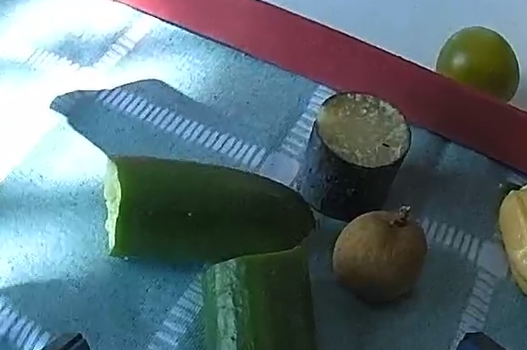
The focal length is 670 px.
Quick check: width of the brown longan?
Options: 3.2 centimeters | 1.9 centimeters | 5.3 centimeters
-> 3.2 centimeters
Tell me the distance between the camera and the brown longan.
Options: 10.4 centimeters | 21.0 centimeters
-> 21.0 centimeters
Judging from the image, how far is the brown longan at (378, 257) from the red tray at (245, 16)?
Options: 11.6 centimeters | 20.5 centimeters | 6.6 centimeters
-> 11.6 centimeters
